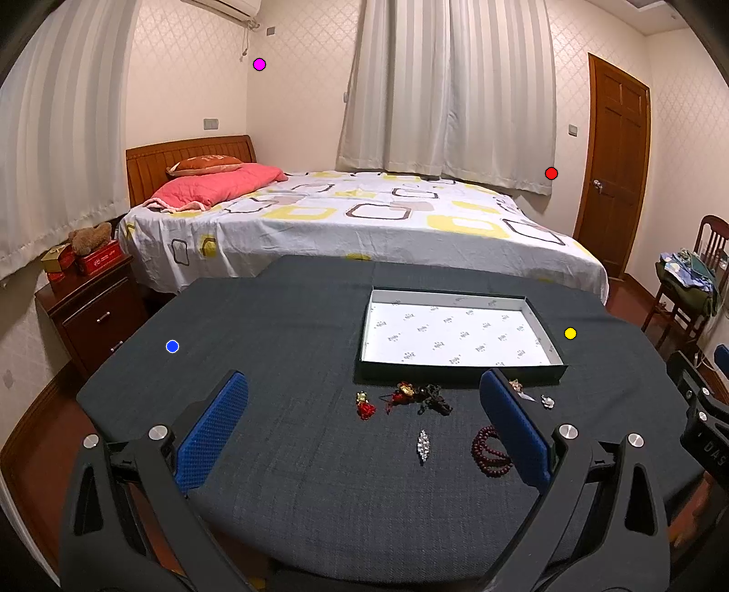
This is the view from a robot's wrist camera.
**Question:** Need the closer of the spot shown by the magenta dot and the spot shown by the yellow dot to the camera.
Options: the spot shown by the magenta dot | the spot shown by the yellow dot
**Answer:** the spot shown by the yellow dot

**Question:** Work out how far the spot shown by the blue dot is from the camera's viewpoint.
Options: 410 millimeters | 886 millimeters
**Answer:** 410 millimeters

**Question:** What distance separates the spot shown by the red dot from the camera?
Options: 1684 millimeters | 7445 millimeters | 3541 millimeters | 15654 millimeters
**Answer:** 1684 millimeters

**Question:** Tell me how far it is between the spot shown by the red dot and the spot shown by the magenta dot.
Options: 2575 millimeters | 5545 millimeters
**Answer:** 2575 millimeters

